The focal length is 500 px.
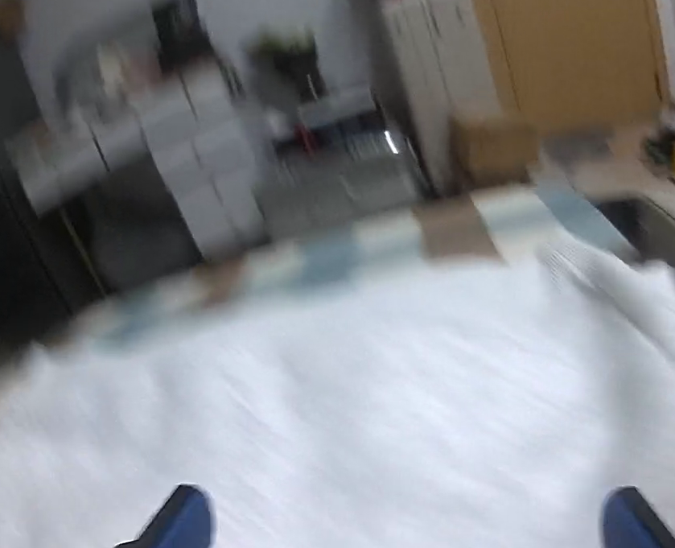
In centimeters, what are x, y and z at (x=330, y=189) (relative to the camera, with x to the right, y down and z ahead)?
(-2.4, -24.5, 142.9)

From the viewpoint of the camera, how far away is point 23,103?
6.044ft

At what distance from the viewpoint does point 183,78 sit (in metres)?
1.55

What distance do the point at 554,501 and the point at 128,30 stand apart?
2230mm

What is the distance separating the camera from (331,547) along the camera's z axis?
0.18 meters

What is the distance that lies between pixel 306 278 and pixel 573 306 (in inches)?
11.28

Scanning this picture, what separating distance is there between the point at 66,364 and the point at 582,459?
0.38 metres

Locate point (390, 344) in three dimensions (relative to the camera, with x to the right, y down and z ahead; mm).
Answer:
(27, 36, 251)

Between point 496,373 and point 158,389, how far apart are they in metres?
0.20

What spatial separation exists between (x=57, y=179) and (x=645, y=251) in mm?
1887

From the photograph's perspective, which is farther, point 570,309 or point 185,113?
point 185,113

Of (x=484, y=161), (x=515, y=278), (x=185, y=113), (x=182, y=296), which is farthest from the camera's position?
(x=185, y=113)

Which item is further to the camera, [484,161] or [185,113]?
[185,113]

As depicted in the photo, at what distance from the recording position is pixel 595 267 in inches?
10.09

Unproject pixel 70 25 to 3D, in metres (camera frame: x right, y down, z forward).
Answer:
(-1.234, -1.158, 1.819)

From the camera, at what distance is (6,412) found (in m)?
0.36

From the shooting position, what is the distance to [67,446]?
0.940ft

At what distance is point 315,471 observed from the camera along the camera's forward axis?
0.21 metres

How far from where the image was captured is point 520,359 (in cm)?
23.0

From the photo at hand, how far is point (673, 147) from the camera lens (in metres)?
1.32

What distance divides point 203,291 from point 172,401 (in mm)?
301

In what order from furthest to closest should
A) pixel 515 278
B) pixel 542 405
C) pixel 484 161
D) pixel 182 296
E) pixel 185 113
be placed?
pixel 185 113 → pixel 484 161 → pixel 182 296 → pixel 515 278 → pixel 542 405
